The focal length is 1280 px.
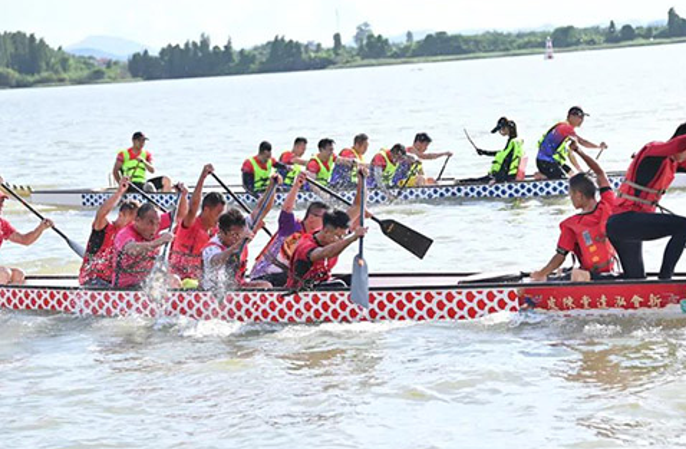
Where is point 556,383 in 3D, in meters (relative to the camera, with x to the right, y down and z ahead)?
(1.73, 1.29, 10.34)

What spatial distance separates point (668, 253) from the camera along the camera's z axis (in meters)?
11.4

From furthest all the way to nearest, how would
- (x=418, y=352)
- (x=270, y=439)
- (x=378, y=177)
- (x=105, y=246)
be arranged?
(x=378, y=177), (x=105, y=246), (x=418, y=352), (x=270, y=439)

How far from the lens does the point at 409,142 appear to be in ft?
145

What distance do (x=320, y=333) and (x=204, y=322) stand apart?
1323 mm

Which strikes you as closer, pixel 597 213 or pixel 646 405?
pixel 646 405

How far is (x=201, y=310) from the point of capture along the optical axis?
42.6 feet

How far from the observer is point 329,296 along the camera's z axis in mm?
12390

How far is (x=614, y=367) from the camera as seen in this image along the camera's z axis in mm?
10604

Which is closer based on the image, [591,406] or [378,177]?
[591,406]

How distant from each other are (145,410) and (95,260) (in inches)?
146

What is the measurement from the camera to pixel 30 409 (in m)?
10.6

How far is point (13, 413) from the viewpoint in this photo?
10.5m

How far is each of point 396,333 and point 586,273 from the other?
6.16 feet

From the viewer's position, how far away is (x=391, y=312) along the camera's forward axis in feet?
40.3

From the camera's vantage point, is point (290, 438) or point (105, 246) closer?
point (290, 438)

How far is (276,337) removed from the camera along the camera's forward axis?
12.4 meters

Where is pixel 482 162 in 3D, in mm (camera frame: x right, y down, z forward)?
(3733, -1646, 33978)

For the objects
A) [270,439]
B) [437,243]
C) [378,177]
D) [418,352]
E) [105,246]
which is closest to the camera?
[270,439]

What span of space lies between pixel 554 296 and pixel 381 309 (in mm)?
1685

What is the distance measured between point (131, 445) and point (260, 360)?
2.32m

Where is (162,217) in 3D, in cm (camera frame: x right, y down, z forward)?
(-191, -8, 1362)

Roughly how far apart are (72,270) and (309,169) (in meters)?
5.45
